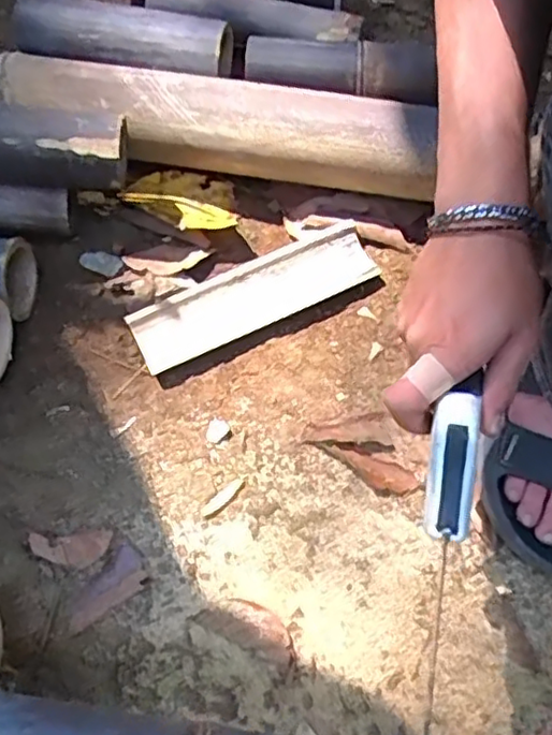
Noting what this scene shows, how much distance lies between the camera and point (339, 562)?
544 millimetres

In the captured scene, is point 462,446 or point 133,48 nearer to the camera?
point 462,446

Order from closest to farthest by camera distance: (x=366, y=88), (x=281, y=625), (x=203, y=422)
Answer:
(x=281, y=625), (x=203, y=422), (x=366, y=88)

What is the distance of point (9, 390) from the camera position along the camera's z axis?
24.32 inches

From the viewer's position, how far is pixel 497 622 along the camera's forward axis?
52.2 cm

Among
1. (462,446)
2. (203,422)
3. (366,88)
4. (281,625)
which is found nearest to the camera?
(462,446)

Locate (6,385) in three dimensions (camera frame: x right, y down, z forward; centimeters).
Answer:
(-23.5, 1.6, 61.8)

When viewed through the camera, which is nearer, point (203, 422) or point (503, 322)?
point (503, 322)

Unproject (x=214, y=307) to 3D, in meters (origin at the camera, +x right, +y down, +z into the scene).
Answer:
(-0.056, -0.055, 0.637)

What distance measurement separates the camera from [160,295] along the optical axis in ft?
2.134

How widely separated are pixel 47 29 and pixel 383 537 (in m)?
0.582

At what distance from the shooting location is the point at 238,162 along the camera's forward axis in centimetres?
65.8

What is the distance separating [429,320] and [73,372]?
0.367m

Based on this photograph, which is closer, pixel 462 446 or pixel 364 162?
pixel 462 446

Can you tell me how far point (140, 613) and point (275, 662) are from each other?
10.7 centimetres

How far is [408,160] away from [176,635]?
0.435 metres

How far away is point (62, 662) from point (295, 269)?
37.6cm

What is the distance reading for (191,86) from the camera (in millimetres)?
640

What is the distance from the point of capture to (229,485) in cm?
58.1

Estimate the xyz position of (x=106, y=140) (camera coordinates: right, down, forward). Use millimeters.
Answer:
(-145, -195, 597)

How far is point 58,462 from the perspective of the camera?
59.0cm

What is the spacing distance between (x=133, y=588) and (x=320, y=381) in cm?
23.1

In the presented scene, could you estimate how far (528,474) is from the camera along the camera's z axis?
0.538 metres
